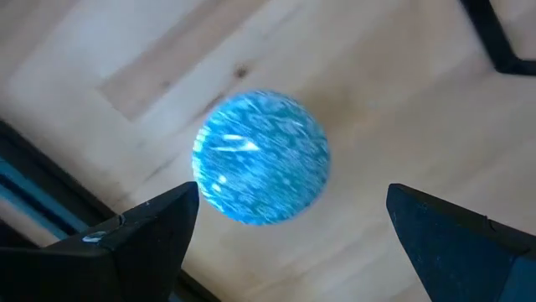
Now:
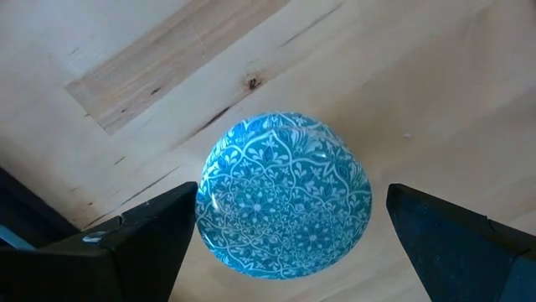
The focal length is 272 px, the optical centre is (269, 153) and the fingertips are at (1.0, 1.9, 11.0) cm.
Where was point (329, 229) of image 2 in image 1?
[299, 174]
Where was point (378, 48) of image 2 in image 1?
[333, 35]
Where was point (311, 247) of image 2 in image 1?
[287, 191]
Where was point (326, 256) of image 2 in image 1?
[300, 198]
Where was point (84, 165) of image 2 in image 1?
[112, 149]
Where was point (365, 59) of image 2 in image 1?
[325, 45]
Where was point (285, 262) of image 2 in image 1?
[267, 205]
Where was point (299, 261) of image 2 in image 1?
[278, 204]
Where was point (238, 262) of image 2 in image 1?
[231, 209]
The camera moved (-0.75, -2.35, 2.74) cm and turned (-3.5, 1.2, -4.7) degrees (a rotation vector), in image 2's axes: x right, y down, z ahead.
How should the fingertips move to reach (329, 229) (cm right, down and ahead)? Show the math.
Match in image 1: (299, 174)
Lens distortion: small
Corrected for the turn = (299, 174) rotated by (3.5, -1.2, 4.7) degrees = (292, 159)
Disparity in y = 159 - 229 = -70 px
Pixels from centre = 159 - 153 = 6 px
Depth = (focal length * move down - pixels from centre * move ahead) / disparity = (272 * (-2.35) - 6 * 2.74) / (-70) = (-639.2 - 16.44) / (-70) = -655.64 / (-70) = 9.4 cm
Right of the camera = (x - centre x) * depth / focal length = (329 - 269) * 9.4 / 272 = 2.1 cm
Down from the camera = (y - centre y) * depth / focal length = (229 - 153) * 9.4 / 272 = 2.6 cm
From the fingertips = (right, down, depth) - fingertips = (2.1, 2.6, 9.4) - (1.0, 1.9, 11.0) = (1.1, 0.7, -1.6) cm
Between the fingers? yes
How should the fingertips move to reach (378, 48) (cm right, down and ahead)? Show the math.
Match in image 1: (333, 35)
Lens distortion: small
Corrected for the turn = (333, 35) rotated by (3.5, -1.2, 4.7) degrees = (339, 21)
Disparity in x = 339 - 378 = -39 px
Pixels from centre = 339 - 269 = 70 px
Depth = (focal length * move right - pixels from centre * move ahead) / disparity = (272 * (-0.75) - 70 * 2.74) / (-39) = (-204 - 191.8) / (-39) = -395.8 / (-39) = 10.1 cm
Right of the camera = (x - centre x) * depth / focal length = (378 - 269) * 10.1 / 272 = 4.0 cm
Down from the camera = (y - centre y) * depth / focal length = (48 - 153) * 10.1 / 272 = -3.9 cm
From the fingertips = (right, down, depth) - fingertips = (4.0, -3.9, 10.1) - (1.0, 1.9, 11.0) = (3.0, -5.8, -0.9) cm
Between the fingers? no
